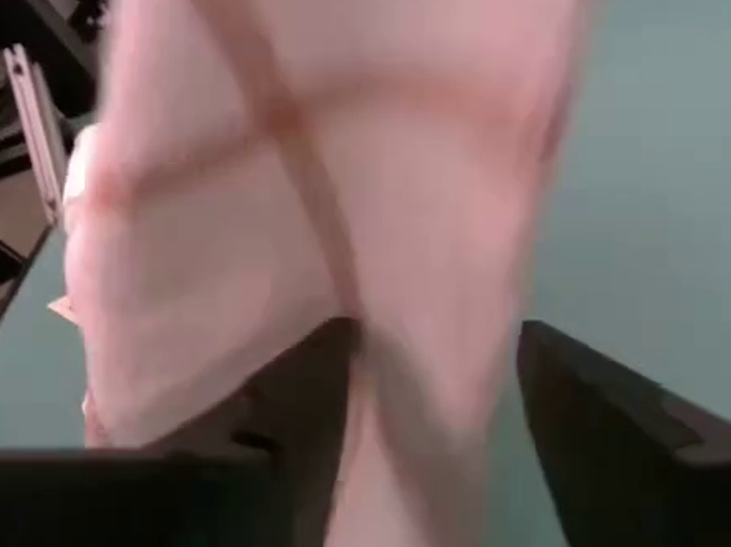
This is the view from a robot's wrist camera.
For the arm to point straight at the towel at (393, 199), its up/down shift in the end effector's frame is 3 cm up.
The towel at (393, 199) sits 3 cm from the gripper's fingertips.
